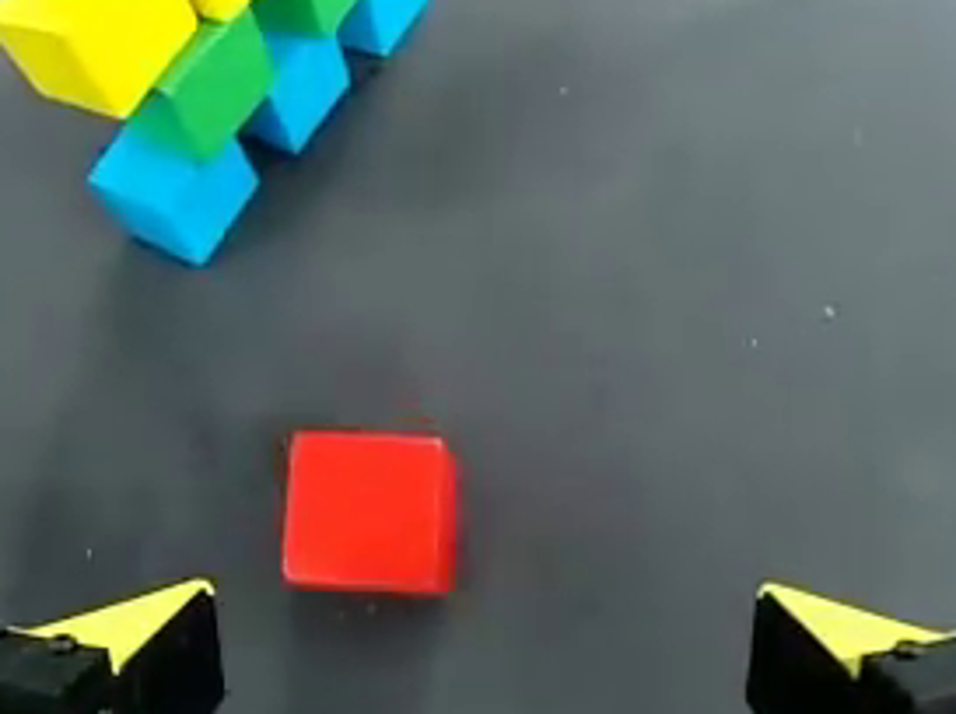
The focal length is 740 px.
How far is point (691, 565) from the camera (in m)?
0.160
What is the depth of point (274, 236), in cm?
19.9
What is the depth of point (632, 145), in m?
0.203
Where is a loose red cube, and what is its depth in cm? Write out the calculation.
Pixel: (372, 512)
Edge pixels: (369, 432), (369, 593)
Span in pixels = 593 - 432 = 161 px
Actual span ≈ 3.2 cm
Distance from the camera = focal length × actual span / span in pixels = 740 × 3.2 / 161 = 14.7 cm
